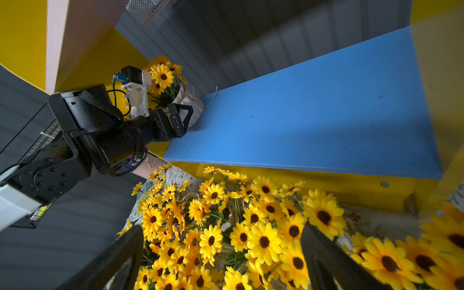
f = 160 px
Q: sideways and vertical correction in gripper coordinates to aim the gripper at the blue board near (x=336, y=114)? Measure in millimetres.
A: right by 150 millimetres / up by 21 millimetres
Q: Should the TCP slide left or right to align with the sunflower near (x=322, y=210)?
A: right
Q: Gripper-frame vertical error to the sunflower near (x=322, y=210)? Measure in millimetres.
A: down by 47 millimetres
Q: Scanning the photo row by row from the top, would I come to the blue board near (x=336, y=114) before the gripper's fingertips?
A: yes
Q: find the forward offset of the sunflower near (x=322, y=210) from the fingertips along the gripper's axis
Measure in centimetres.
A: ~6.0 centimetres
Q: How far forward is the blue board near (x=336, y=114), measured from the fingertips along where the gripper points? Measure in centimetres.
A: ~15.3 centimetres
